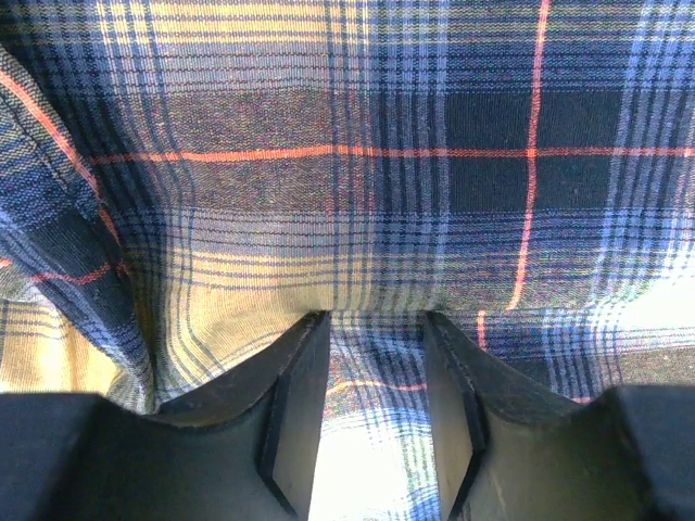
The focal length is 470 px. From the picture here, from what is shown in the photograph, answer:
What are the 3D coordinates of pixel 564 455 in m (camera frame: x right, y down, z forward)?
(0.020, 0.018, 0.041)

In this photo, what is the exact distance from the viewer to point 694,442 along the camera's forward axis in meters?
0.03

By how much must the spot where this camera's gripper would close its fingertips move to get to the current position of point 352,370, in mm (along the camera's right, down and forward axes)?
(-7, 18, 8)

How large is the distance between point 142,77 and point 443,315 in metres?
0.10

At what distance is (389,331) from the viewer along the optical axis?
0.491 ft

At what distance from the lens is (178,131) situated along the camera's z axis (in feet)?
0.39

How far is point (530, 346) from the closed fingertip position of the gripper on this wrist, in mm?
55

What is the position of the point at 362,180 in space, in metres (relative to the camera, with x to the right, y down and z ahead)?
(0.004, -0.021, 0.123)

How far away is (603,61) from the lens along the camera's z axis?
0.360 ft

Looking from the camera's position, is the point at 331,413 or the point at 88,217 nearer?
the point at 88,217

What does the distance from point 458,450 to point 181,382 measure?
100 mm

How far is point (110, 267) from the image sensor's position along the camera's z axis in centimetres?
12.3

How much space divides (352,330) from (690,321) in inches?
4.62

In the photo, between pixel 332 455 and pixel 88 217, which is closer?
pixel 88 217

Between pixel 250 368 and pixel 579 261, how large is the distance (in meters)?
0.10

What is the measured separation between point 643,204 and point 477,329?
0.200 ft

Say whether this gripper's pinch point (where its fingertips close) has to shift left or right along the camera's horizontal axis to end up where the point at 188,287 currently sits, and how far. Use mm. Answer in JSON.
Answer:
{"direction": "left", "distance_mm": 54}

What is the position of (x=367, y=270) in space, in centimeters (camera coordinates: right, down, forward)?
(0.6, 0.3, 13.5)

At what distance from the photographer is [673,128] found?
0.12 metres

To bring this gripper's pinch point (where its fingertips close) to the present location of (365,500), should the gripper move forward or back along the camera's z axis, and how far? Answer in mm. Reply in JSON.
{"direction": "forward", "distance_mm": 41}

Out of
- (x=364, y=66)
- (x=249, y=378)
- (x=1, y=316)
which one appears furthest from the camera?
(x=1, y=316)

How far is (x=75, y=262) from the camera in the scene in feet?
0.38

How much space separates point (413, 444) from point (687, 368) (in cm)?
10.5

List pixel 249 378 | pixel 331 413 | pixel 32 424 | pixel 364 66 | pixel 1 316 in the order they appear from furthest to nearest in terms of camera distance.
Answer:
1. pixel 331 413
2. pixel 1 316
3. pixel 364 66
4. pixel 249 378
5. pixel 32 424

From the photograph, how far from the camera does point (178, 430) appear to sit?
1.83 inches

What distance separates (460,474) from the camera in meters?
0.07

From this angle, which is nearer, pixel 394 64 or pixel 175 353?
pixel 394 64
